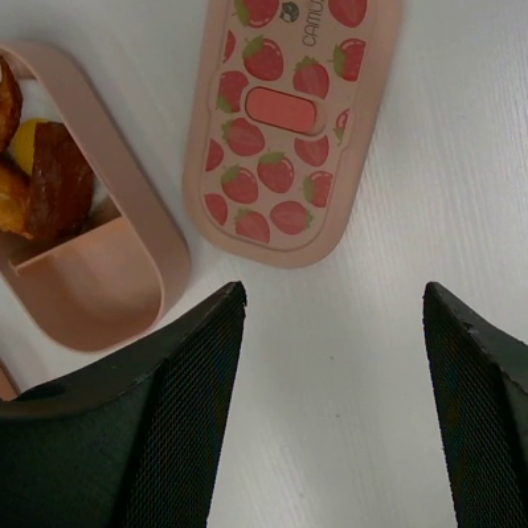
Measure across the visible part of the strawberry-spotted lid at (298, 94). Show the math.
Physical span: about 10.2 cm
Opposite edges: (200, 72), (376, 112)
Span in the image = sqrt((376 - 200)^2 + (112 - 72)^2) = 180 px
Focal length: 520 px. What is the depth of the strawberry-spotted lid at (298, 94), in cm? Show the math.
Distance = focal length * physical span / span in the image = 520 * 10.2 / 180 = 29.5 cm
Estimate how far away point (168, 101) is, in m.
0.306
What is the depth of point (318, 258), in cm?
31.3
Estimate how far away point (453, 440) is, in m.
0.111
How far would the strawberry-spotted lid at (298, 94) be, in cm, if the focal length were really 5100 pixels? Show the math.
Distance = focal length * physical span / span in the image = 5100 * 10.2 / 180 = 289.0 cm
